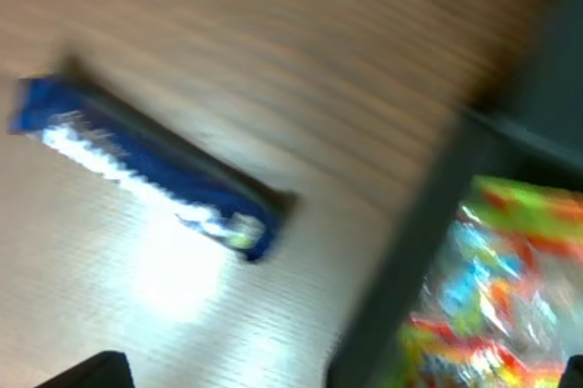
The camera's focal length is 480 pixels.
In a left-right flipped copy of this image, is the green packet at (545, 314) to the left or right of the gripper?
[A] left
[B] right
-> [A] left
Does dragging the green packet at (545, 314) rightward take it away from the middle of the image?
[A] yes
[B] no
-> [A] yes
